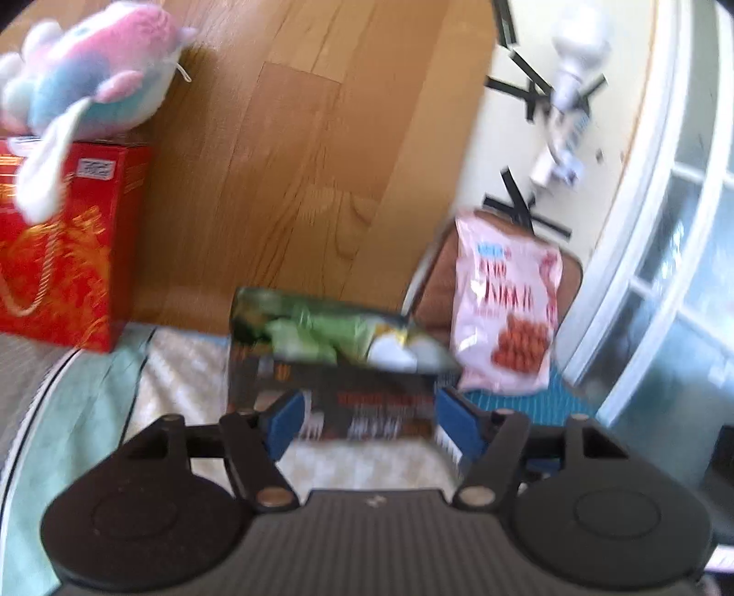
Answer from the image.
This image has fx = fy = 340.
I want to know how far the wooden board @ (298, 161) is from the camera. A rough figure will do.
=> About 34 centimetres
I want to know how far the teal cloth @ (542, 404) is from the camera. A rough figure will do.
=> About 44 centimetres
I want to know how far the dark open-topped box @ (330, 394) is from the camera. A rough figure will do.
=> About 25 centimetres
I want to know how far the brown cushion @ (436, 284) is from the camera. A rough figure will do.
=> About 48 centimetres
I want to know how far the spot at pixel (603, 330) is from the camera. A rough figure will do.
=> About 61 centimetres
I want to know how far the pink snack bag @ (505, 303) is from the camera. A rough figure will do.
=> About 42 centimetres
